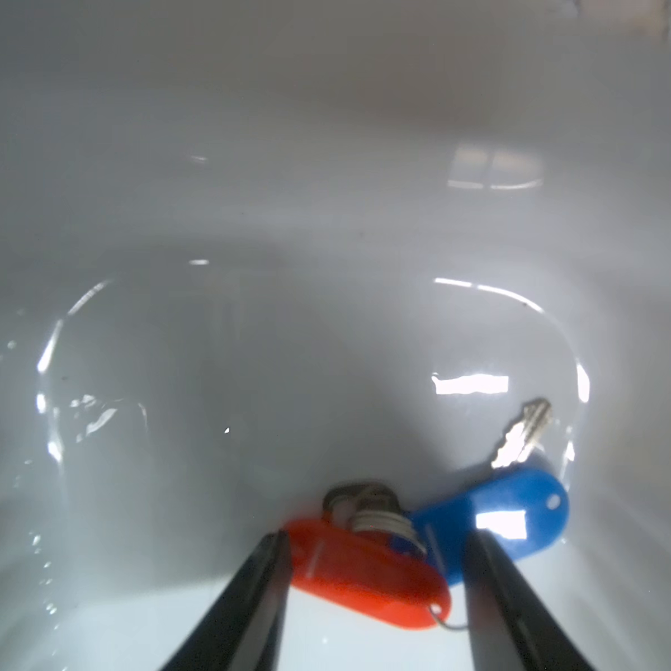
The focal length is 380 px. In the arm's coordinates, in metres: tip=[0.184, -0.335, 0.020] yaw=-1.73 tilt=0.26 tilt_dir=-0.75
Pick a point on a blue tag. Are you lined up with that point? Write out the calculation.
Blue tag: at (518, 504)
Spot straight below the gripper: (389, 548)
Gap right in the image ≈ 0.034 m
Gap up in the image ≈ 0.007 m
Image right, in the arm's axes = (cos(yaw), sin(yaw)) = (cos(-1.73), sin(-1.73)) = (-0.159, -0.987)
Image up, in the arm's axes = (-sin(yaw), cos(yaw)) = (0.987, -0.159)
Move = gap right * image right + gap up * image up = 0.034 * (-0.159, -0.987) + 0.007 * (0.987, -0.159) = (0.002, -0.035) m
Target = tip + move = (0.184, -0.335) + (0.002, -0.035) = (0.186, -0.370) m
Length of the move = sqrt(0.002^2 + (-0.035)^2) = 0.035 m
Lined up (within 0.02 m)? 0.035 >= 0.02, so no
